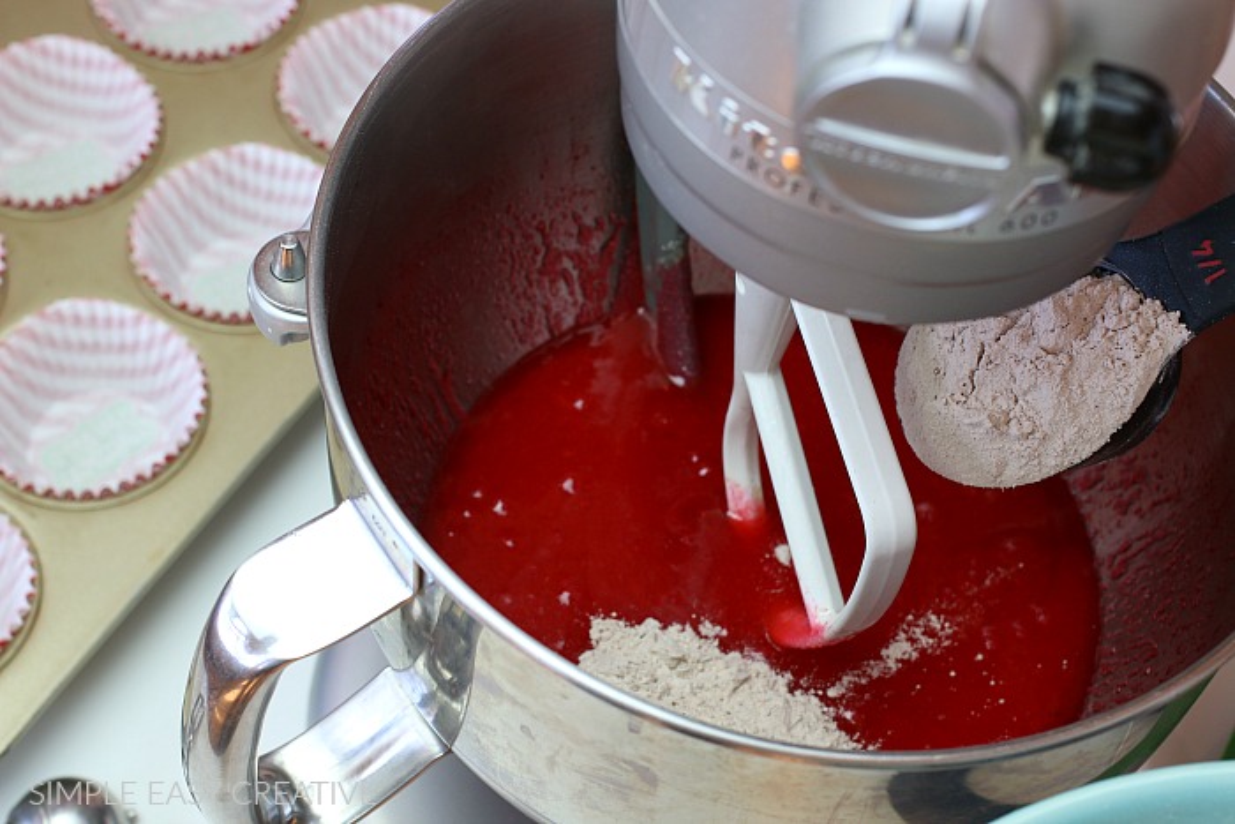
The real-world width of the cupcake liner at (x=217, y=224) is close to 0.061m.
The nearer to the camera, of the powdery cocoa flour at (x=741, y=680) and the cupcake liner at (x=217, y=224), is the powdery cocoa flour.
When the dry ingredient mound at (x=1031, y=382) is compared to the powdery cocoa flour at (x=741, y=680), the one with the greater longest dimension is the powdery cocoa flour.
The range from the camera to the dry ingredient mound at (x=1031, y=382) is 0.536m.
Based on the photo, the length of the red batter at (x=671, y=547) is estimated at 0.188m.
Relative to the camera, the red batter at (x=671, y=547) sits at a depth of 0.596m.
